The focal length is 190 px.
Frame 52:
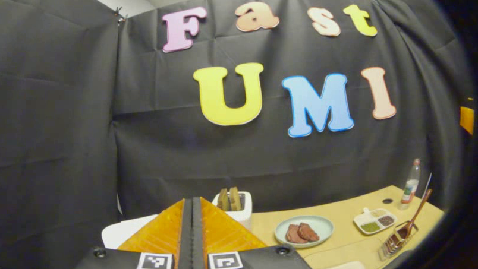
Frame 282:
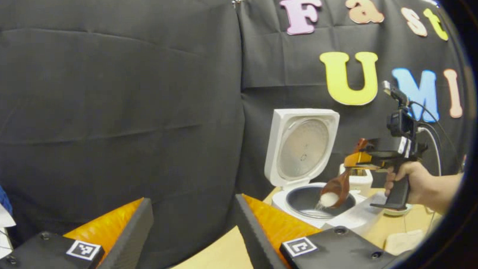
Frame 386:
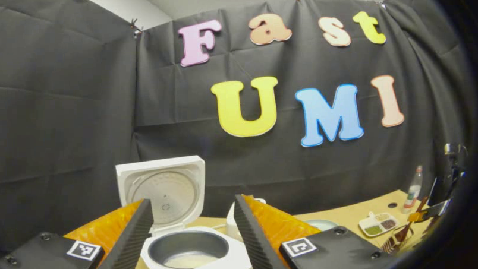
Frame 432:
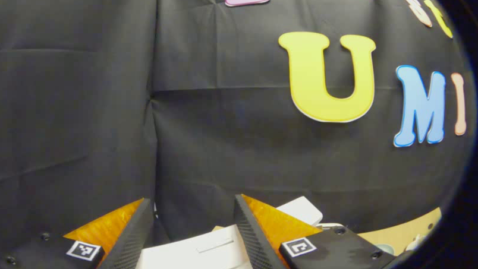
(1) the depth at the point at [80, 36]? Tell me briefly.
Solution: About 371 mm.
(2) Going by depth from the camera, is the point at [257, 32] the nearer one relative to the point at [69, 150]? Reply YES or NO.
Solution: NO
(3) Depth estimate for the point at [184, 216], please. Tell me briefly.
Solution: Close to 774 mm.
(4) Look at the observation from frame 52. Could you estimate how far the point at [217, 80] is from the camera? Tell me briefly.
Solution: Looks like 888 mm.
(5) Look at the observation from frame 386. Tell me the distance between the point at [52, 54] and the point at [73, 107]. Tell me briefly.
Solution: ~332 mm
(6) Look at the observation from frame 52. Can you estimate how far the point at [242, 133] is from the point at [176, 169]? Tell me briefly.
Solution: 381 mm or so.
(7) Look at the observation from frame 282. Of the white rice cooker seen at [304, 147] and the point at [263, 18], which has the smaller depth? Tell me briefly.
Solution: the white rice cooker seen at [304, 147]
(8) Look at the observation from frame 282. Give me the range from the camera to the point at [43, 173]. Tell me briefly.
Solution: About 334 mm from the camera.
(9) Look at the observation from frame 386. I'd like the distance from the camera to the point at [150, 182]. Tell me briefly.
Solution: 447 mm or so.
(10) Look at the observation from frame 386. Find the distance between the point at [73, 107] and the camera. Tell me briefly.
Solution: Somewhere near 638 mm.
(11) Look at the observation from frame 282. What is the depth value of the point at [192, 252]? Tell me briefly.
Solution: Roughly 977 mm.
